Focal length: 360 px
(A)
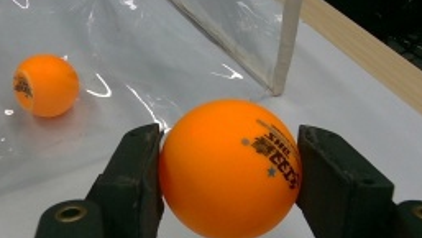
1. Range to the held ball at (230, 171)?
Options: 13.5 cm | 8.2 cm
8.2 cm
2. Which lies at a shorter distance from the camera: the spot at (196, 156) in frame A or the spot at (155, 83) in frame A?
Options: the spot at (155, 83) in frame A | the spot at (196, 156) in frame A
the spot at (196, 156) in frame A
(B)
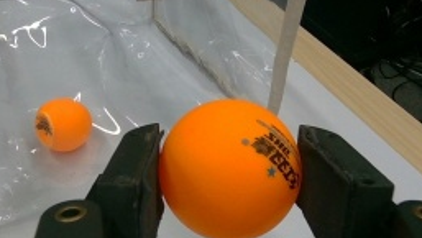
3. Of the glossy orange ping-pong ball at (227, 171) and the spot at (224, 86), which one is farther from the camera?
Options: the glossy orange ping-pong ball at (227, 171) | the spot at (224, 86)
the spot at (224, 86)
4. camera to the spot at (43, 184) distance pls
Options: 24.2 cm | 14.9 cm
24.2 cm
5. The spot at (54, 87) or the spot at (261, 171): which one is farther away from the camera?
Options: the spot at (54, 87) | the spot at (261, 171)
the spot at (54, 87)
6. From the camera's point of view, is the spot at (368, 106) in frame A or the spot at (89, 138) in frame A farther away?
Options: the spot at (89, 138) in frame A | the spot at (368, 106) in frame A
the spot at (368, 106) in frame A
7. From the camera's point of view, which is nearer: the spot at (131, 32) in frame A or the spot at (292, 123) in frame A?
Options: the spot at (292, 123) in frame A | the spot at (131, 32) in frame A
the spot at (292, 123) in frame A
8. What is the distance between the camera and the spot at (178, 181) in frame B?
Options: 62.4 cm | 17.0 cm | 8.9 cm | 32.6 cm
8.9 cm
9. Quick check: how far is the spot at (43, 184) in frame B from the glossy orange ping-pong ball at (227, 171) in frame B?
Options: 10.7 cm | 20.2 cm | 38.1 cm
20.2 cm
